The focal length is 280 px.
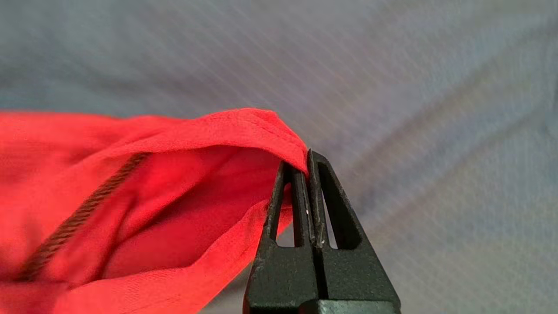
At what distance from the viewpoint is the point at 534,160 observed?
0.185 m

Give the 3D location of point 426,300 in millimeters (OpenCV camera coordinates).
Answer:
(98, 96, 184)

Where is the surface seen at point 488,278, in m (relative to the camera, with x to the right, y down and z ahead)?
(0.140, 0.081, 0.184)

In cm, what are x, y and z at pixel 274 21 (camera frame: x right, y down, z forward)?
(-0.3, -8.2, 17.0)

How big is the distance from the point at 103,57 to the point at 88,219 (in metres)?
0.094

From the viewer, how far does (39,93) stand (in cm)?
16.3

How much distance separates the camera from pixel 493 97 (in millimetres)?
181

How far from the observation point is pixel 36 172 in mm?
139

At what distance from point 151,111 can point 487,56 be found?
214 millimetres

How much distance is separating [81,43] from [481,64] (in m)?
0.248

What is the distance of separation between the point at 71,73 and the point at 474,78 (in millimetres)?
249

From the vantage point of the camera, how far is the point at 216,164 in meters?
0.145

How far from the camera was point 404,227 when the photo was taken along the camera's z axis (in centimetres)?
18.1

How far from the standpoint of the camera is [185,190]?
0.145m

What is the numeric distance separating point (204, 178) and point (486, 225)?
184mm

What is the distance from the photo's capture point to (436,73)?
177 millimetres

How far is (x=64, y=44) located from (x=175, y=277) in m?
0.149

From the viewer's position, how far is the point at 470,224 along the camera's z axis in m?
0.184
